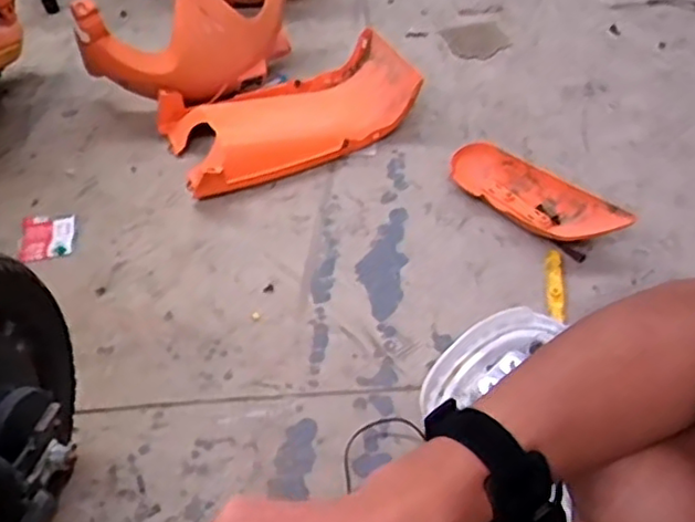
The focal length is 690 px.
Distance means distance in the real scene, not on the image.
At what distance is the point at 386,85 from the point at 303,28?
0.60 m

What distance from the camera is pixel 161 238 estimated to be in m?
1.18

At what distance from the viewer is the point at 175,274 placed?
1.12m

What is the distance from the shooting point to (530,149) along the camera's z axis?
135.2 centimetres

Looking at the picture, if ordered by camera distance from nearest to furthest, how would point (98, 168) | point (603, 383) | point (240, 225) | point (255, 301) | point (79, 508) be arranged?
point (603, 383) → point (79, 508) → point (255, 301) → point (240, 225) → point (98, 168)

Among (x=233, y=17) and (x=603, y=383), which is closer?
(x=603, y=383)

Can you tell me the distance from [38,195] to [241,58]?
478 mm

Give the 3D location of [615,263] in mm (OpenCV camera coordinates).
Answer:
(441, 5, 1125)

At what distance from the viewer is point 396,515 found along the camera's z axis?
32.1 centimetres

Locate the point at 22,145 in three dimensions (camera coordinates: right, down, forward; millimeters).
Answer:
(-645, -229, 1417)

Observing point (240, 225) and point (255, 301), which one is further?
point (240, 225)

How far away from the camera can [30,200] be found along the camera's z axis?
1.29 meters

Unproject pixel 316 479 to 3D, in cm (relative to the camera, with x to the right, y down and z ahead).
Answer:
(-3.8, 27.1, 85.6)

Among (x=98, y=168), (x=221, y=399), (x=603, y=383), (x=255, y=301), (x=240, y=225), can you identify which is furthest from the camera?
(x=98, y=168)

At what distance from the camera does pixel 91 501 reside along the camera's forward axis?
86.1cm

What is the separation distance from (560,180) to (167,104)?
766 millimetres

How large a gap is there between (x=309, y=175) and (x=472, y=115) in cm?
38.6

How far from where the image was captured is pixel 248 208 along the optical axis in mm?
1251

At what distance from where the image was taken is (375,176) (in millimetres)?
1295

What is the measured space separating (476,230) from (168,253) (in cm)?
51.8

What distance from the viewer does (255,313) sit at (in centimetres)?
106.5

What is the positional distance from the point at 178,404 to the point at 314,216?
41.5cm

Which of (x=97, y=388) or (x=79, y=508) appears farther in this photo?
(x=97, y=388)
